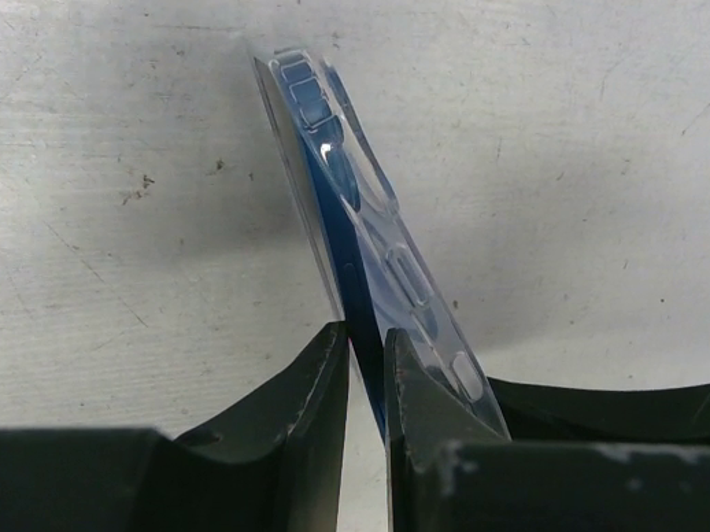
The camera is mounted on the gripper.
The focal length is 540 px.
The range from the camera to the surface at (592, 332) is 27.8 cm.
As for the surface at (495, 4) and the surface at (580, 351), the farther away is the surface at (580, 351).
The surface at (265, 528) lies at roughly 5.7 cm from the camera.
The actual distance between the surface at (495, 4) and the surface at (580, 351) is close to 18.0 cm.
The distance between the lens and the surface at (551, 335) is 26.9 cm.
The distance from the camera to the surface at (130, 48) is 16.3 cm.
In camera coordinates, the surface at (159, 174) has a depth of 17.9 cm.
